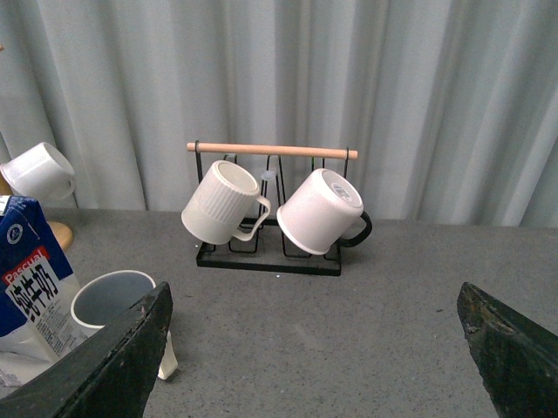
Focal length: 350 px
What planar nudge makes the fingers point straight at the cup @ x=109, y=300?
The sideways and vertical offset from the gripper's axis to the cup @ x=109, y=300 is 7.8 inches left and 8.2 inches down.
